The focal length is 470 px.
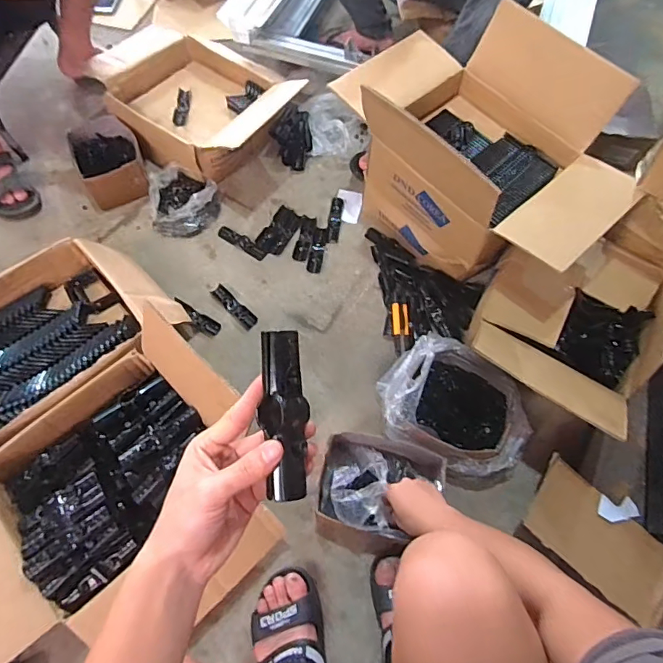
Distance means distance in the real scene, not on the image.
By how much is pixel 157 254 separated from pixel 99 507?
591 millimetres

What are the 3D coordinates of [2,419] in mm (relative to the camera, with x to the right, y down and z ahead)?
(-583, 156, 836)

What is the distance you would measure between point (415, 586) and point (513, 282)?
647 millimetres

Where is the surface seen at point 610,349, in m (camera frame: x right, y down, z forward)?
(0.508, 0.032, 0.858)

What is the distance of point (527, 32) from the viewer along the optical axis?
2.859ft

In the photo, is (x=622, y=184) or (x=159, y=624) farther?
(x=622, y=184)

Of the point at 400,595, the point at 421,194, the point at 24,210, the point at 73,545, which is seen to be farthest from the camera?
the point at 24,210

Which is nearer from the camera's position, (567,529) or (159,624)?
(159,624)

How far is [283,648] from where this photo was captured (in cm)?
71.4

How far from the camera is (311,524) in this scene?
820 mm

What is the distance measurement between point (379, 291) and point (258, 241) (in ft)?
1.01

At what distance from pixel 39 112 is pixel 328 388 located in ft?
3.66

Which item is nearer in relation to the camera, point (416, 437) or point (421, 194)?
point (416, 437)

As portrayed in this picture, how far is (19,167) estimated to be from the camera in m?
1.19

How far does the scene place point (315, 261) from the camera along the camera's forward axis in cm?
108.7

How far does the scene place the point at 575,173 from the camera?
0.88m

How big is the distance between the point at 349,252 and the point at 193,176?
43.0 centimetres

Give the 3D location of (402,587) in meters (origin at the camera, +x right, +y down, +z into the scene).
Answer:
(0.067, 0.240, 0.443)

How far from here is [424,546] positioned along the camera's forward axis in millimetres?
447

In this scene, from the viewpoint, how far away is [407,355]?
0.89 metres

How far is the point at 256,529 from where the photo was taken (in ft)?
2.65

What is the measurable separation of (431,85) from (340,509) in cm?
86.2

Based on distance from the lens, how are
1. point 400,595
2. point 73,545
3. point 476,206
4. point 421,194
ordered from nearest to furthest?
point 400,595 → point 73,545 → point 476,206 → point 421,194
